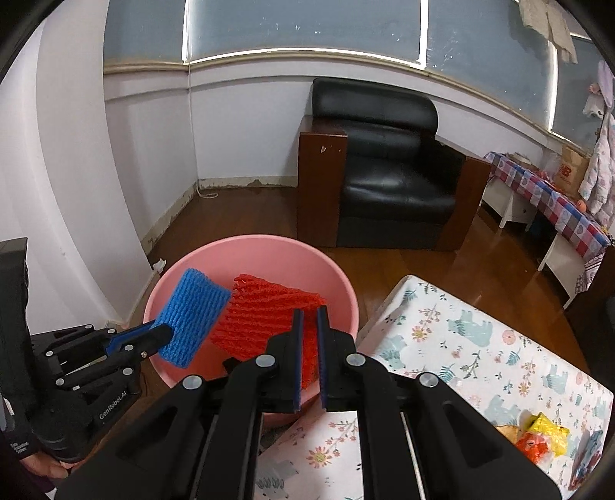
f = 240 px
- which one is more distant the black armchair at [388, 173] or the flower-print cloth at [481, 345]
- The black armchair
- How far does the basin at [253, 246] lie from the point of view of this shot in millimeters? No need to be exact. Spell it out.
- Three hundred thirteen millimetres
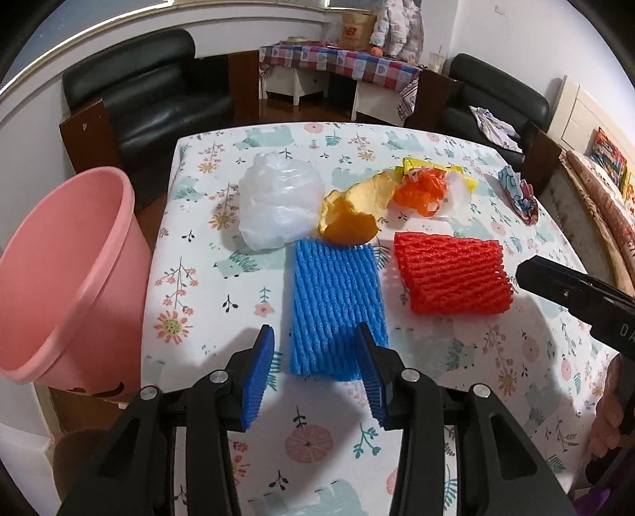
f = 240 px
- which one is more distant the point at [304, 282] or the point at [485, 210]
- The point at [485, 210]
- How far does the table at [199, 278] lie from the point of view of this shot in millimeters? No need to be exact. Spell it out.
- One hundred forty-six millimetres
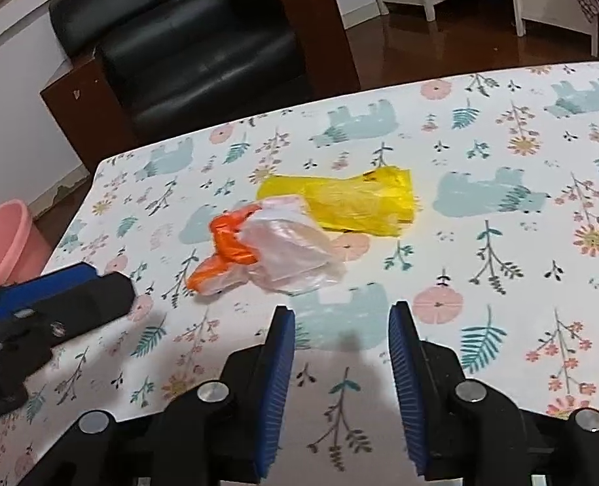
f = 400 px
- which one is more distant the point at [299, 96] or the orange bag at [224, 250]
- The point at [299, 96]
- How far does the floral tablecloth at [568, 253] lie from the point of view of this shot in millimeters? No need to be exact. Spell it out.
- One hundred sixty-two millimetres
